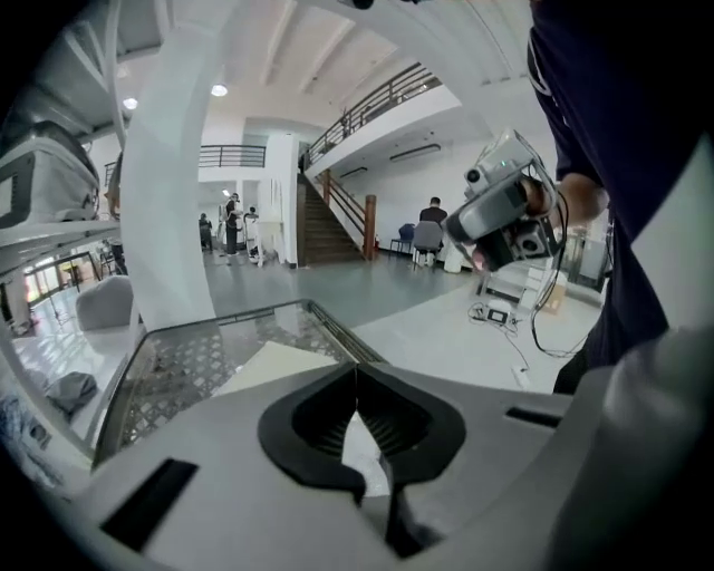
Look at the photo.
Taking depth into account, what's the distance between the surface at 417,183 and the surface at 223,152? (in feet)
17.7ft

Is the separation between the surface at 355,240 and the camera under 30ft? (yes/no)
yes

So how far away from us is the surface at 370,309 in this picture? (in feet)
4.7ft

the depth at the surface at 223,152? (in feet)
10.9ft

